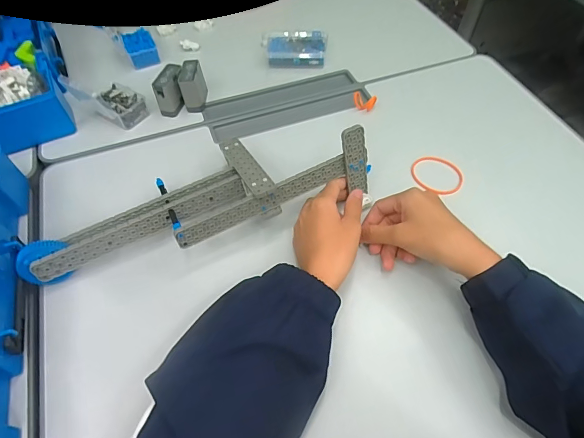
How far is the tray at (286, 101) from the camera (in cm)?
56.4
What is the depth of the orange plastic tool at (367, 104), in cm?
54.6
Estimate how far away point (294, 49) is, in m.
0.603
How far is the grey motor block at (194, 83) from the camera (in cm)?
54.8
